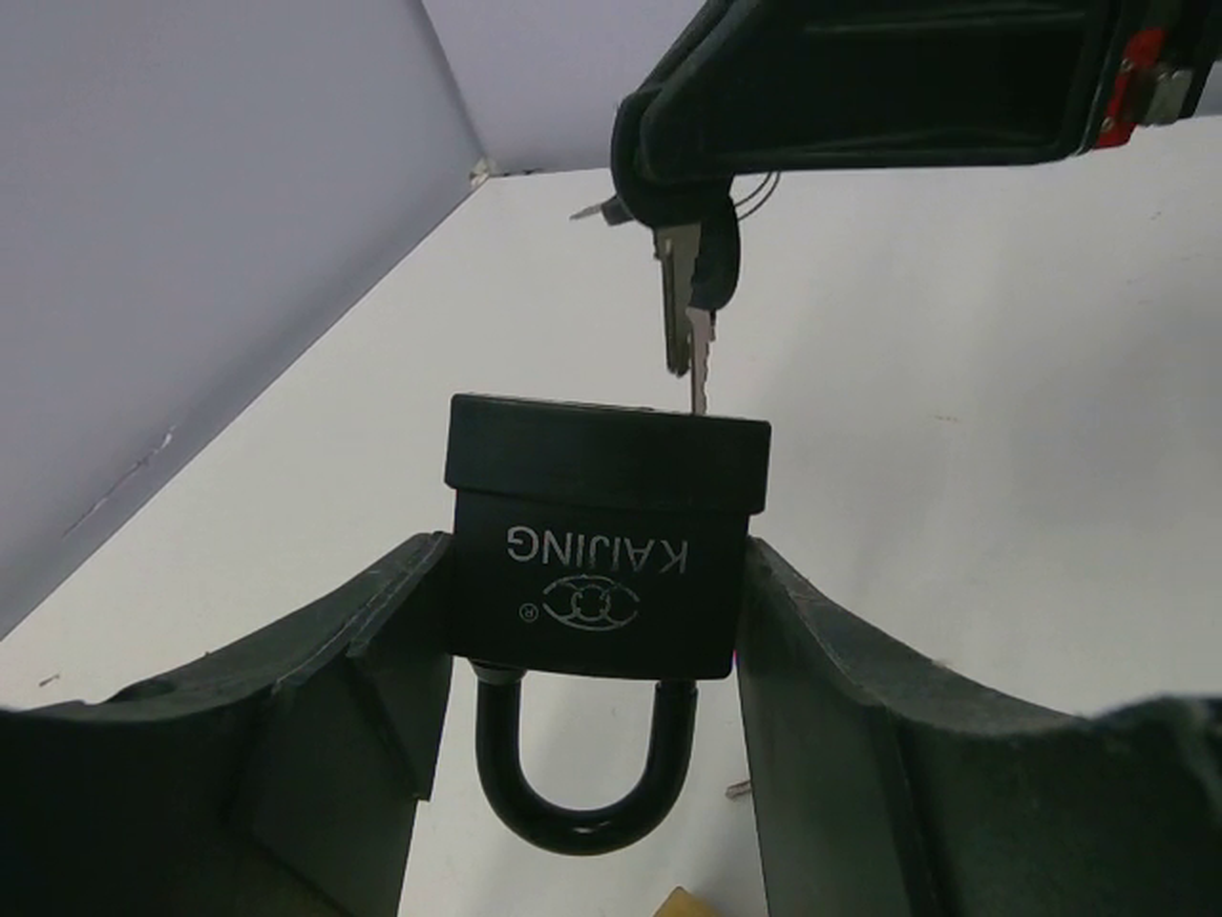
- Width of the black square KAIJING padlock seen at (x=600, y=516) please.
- That'd be about 5.1 cm.
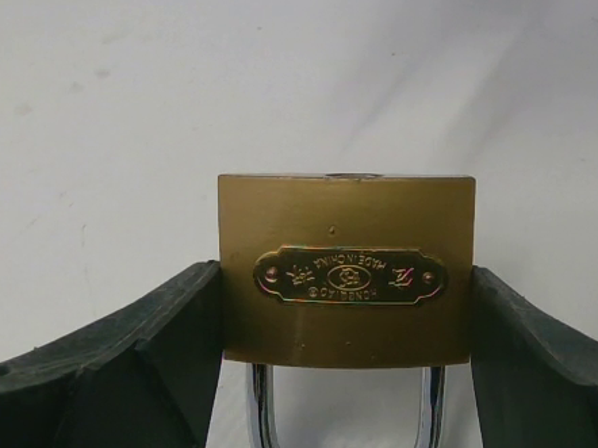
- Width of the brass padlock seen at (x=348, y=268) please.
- That'd be about 6.5 cm.
